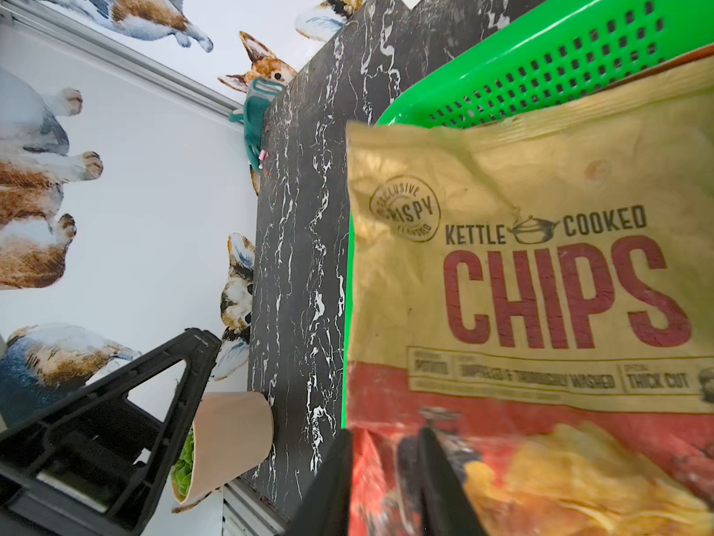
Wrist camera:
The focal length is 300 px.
fingertips to the basket @ (574, 45): Right by 10.6cm, up by 11.9cm, forward by 14.4cm.
TCP to the red-lettered kraft CHIPS bag @ (574, 324) along tool axis: 6.9cm.
the red-lettered kraft CHIPS bag @ (574, 324) left/right of gripper: Right.
